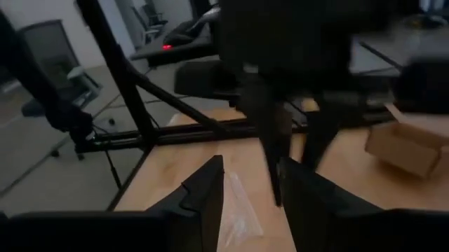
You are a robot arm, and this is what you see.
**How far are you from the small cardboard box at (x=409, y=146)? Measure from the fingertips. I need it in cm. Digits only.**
39

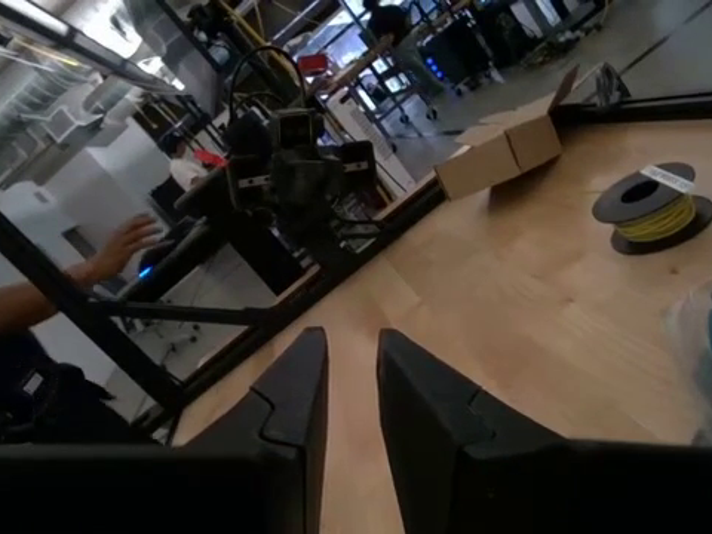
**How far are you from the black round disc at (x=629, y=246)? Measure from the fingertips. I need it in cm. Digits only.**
36

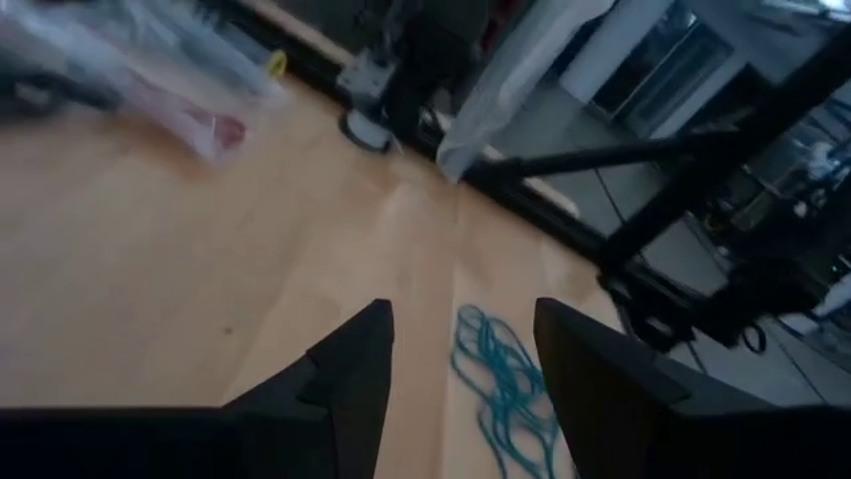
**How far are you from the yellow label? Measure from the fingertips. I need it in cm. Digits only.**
43

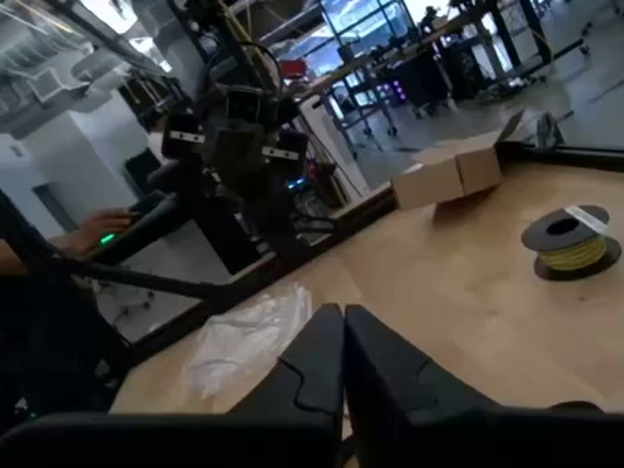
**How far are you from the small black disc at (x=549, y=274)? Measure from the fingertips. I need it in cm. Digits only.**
35

